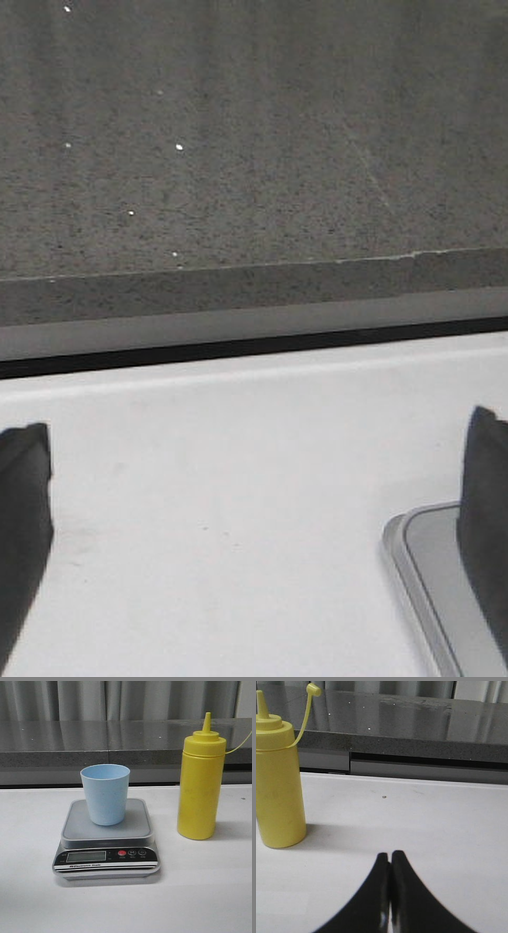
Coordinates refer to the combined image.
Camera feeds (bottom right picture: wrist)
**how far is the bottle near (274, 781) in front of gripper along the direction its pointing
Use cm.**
~20.2 centimetres

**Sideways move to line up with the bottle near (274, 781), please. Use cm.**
14.4 centimetres to the left

